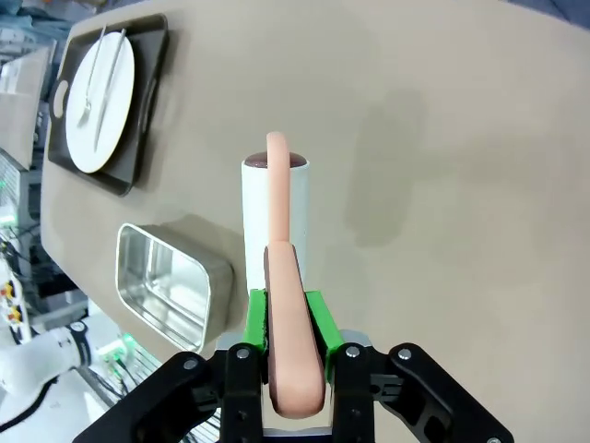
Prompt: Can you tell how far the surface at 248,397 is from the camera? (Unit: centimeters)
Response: about 8.8cm

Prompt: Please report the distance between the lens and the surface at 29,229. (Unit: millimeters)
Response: about 1384mm

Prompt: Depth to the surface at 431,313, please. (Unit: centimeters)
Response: about 29.6cm

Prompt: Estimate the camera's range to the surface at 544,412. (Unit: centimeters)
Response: about 24.0cm

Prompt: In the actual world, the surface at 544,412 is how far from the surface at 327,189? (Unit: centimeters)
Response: about 33.8cm

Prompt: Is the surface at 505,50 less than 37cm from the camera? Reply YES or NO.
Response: YES

